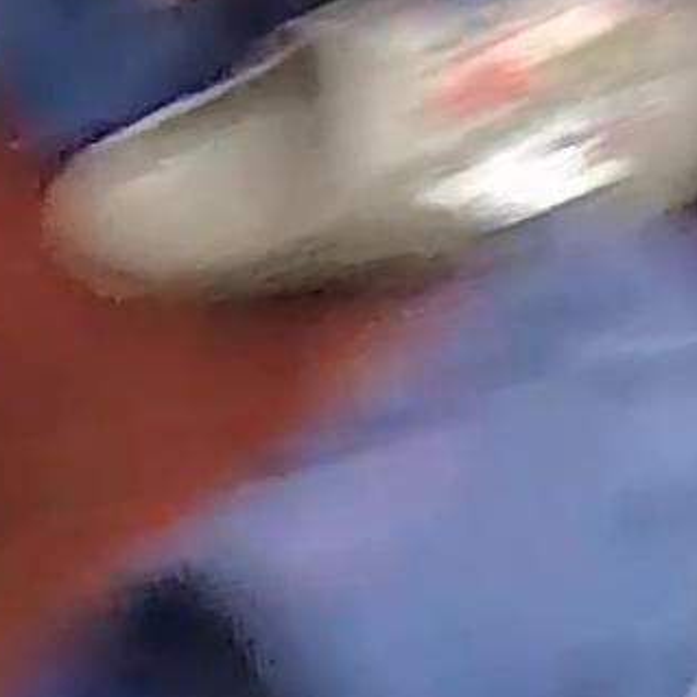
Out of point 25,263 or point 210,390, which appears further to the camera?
point 25,263

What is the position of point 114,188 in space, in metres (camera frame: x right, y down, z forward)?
(-0.103, -0.070, 0.647)

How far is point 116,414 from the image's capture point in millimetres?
584

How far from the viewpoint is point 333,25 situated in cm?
61.2

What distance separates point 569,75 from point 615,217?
62 mm

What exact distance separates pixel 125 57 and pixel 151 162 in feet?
0.265

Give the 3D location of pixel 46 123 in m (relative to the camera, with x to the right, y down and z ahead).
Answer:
(-0.146, -0.108, 0.710)

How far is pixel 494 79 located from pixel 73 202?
19.7 cm

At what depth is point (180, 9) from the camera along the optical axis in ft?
2.269

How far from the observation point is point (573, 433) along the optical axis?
0.329 m

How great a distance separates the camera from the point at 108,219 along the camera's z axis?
2.107 ft

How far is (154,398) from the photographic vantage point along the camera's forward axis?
58.8cm

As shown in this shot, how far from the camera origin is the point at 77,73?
70.3 cm

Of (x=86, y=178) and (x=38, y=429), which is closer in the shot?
(x=38, y=429)

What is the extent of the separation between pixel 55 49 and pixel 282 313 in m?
0.200

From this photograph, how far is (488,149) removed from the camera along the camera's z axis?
604 mm

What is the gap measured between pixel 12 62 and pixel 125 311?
18.9 centimetres

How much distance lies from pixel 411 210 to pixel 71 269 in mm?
155

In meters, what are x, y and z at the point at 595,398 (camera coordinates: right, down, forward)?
(0.058, 0.012, 0.336)

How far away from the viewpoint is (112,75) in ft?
2.294

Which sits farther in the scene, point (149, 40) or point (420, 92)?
point (149, 40)
